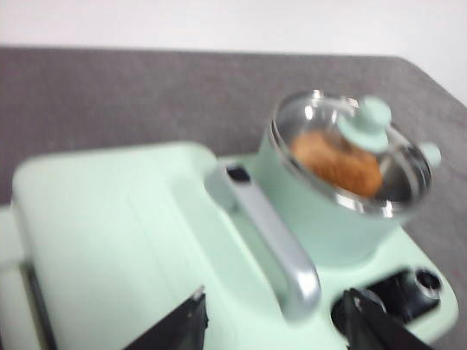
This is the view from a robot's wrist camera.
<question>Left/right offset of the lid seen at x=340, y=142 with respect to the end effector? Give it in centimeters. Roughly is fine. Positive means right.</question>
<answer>6</answer>
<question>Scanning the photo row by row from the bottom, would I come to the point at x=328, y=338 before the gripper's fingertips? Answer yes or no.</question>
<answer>Yes.</answer>
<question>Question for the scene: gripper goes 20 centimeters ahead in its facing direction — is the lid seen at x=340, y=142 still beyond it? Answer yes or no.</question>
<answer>Yes.</answer>
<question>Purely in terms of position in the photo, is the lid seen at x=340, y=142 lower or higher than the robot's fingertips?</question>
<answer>Higher.</answer>
